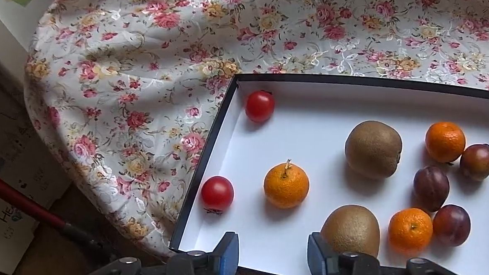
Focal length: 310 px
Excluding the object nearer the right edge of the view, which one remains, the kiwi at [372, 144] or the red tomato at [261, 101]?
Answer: The red tomato.
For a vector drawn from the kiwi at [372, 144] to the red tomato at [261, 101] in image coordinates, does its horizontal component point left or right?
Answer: Left.
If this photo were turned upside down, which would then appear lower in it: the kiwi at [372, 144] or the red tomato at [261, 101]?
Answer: The red tomato.
